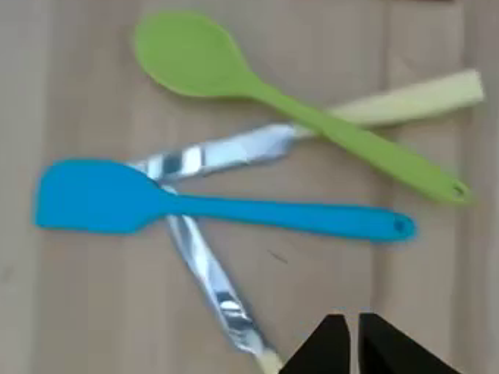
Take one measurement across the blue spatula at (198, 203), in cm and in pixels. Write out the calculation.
Real span ≈ 20.5 cm
Edge pixels: (38, 192), (411, 218)
Apparent span = √((411 - 38)² + (218 - 192)²) = 374 px
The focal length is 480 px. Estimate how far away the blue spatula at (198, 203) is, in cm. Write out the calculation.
Distance from the camera = focal length × real span / apparent span = 480 × 20.5 / 374 = 26.3 cm
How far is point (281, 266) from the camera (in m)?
0.267
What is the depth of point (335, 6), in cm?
27.5
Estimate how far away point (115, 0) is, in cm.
26.6
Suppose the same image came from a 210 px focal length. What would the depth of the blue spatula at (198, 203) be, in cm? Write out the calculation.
Distance from the camera = focal length × real span / apparent span = 210 × 20.5 / 374 = 11.5 cm
